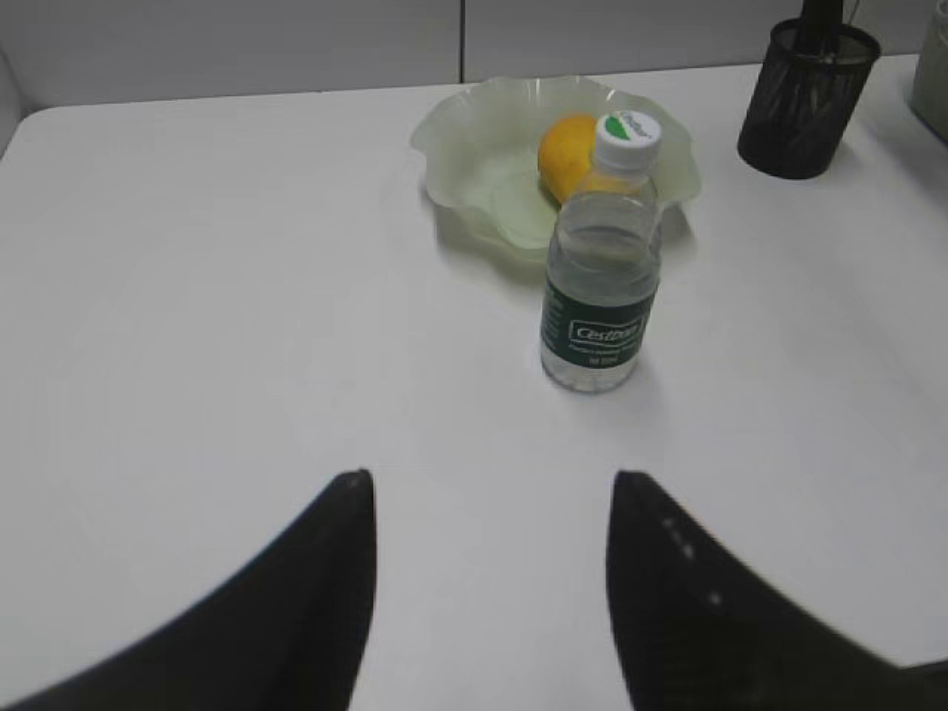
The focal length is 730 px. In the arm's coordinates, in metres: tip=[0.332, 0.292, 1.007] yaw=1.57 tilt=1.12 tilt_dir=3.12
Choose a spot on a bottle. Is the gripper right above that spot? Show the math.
Bottle: pixel (599, 296)
Going straight down, the gripper lands: below the image
Gap right in the image ≈ 0.070 m
Gap up in the image ≈ 0.217 m
Image right, in the arm's axes = (cos(yaw), sin(yaw)) = (cos(1.57), sin(1.57)) = (0.001, 1.000)
Image up, in the arm's axes = (-sin(yaw), cos(yaw)) = (-1.000, 0.001)
Move = gap right * image right + gap up * image up = 0.070 * (0.001, 1.000) + 0.217 * (-1.000, 0.001) = (-0.217, 0.070) m
New position = tip + move = (0.332, 0.292) + (-0.217, 0.070) = (0.115, 0.362) m
Distance to move = sqrt((-0.217)^2 + 0.070^2) = 0.228 m
Lined up (within 0.02 m)? 0.228 >= 0.02, so no
